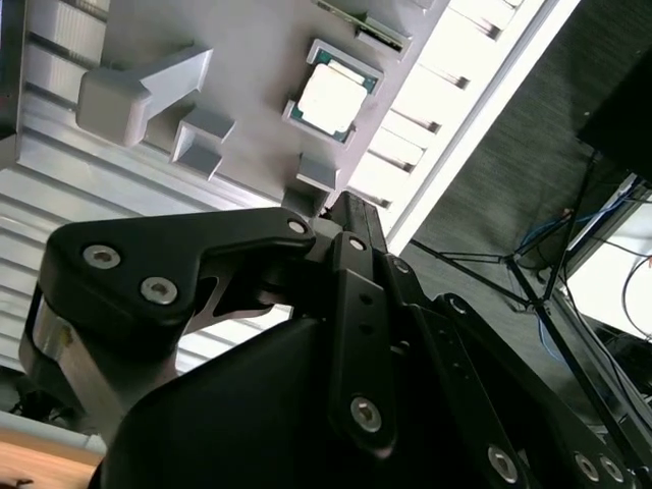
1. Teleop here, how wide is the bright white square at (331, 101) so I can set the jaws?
4.3 centimeters
